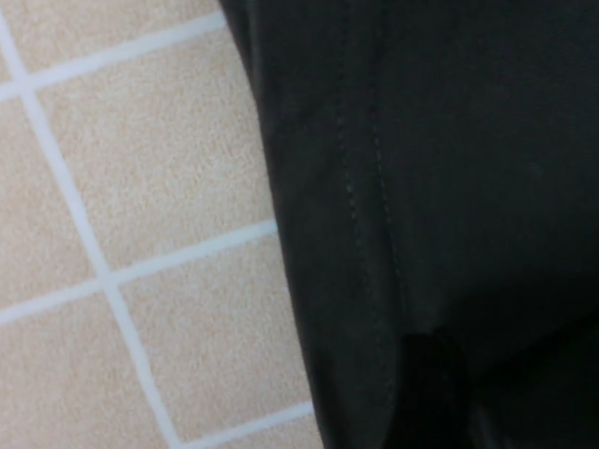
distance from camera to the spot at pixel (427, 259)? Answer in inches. 4.9 in.
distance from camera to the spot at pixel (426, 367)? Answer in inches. 3.9 in.
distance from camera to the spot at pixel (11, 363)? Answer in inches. 5.3 in.
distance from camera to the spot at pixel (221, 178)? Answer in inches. 5.0 in.
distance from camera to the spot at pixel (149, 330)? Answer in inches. 5.2 in.
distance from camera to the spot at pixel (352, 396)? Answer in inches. 5.1 in.
